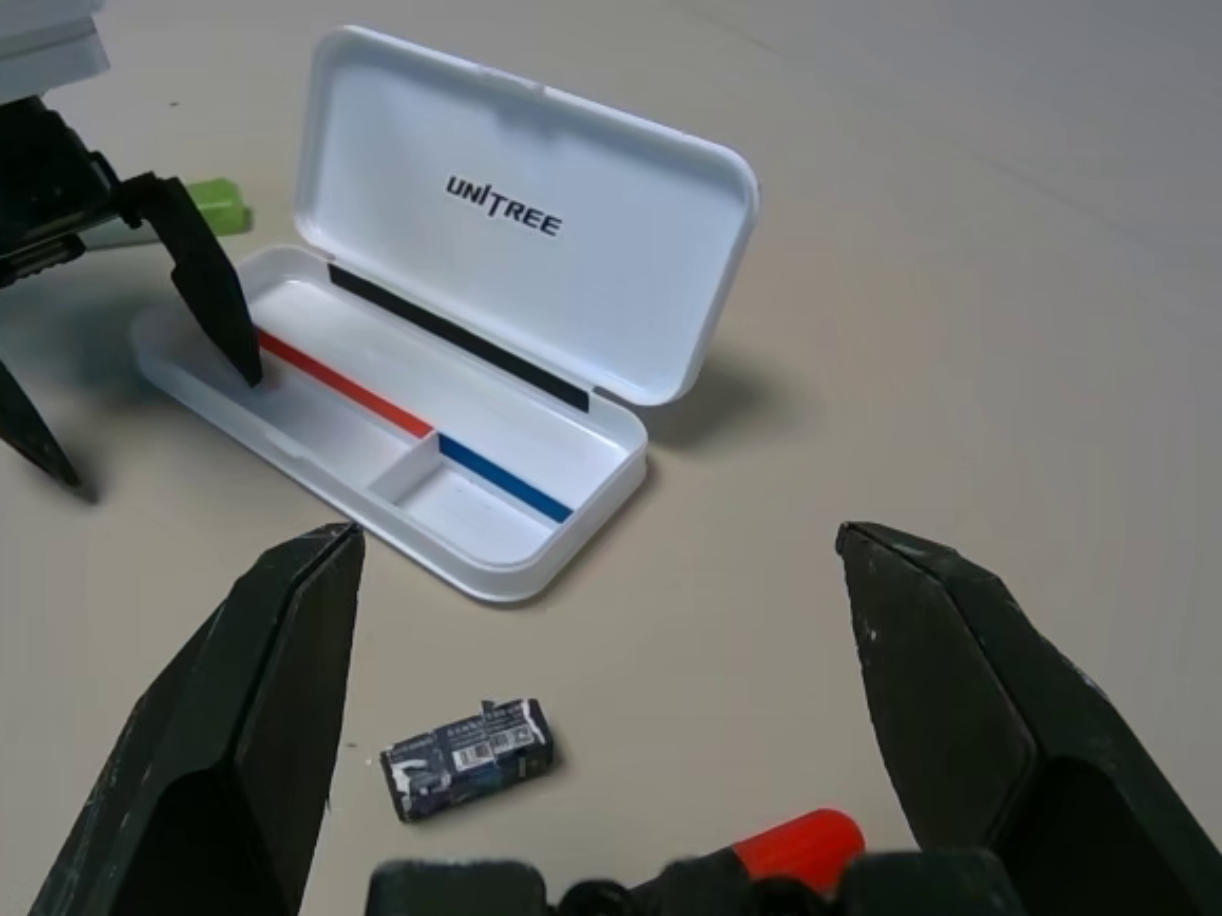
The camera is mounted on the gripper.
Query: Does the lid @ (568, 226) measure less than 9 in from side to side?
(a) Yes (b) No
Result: a
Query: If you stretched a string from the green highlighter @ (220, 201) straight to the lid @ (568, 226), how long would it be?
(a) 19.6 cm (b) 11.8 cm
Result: a
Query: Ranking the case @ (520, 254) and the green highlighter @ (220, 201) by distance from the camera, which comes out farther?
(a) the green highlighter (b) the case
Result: a
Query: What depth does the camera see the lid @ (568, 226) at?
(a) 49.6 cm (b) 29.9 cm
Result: b
